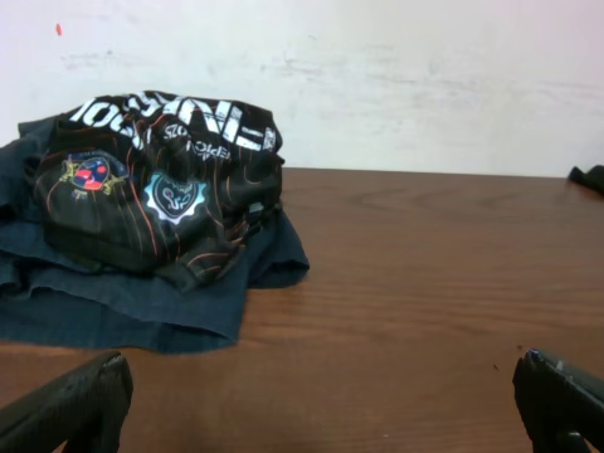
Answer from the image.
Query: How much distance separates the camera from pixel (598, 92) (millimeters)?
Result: The distance between the lens and pixel (598, 92) is 616 mm.
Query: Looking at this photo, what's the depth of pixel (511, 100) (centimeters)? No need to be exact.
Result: Pixel (511, 100) sits 61 cm from the camera.
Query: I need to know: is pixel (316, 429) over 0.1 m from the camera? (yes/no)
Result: yes
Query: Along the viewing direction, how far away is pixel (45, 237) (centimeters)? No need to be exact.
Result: In this image, the depth of pixel (45, 237) is roughly 32 cm.
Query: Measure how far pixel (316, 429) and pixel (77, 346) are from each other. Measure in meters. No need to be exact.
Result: The straight-line distance between pixel (316, 429) and pixel (77, 346) is 0.18 m.
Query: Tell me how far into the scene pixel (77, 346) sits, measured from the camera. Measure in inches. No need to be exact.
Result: The range from the camera to pixel (77, 346) is 12 in.
